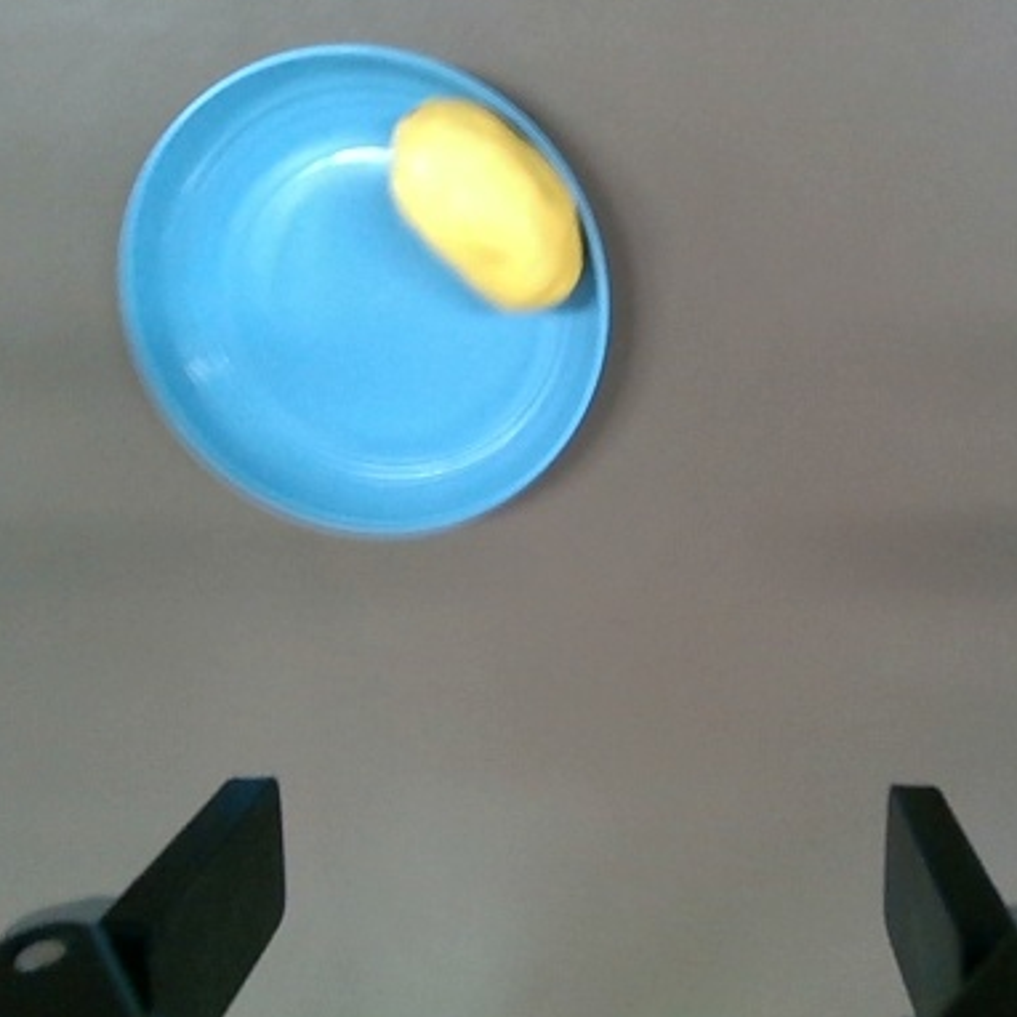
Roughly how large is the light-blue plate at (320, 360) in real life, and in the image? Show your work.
Real span: about 20.1 cm
Opposite edges: (364, 46), (364, 533)
Span in the image = 533 - 46 = 487 px
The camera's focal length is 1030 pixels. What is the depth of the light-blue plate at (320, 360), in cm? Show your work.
Depth = focal length * real span / span in the image = 1030 * 20.1 / 487 = 42.5 cm
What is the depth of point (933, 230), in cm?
42.0
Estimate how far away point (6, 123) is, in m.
0.426
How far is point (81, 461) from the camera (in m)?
0.468
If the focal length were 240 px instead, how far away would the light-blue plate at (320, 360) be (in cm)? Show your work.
Depth = focal length * real span / span in the image = 240 * 20.1 / 487 = 9.9 cm
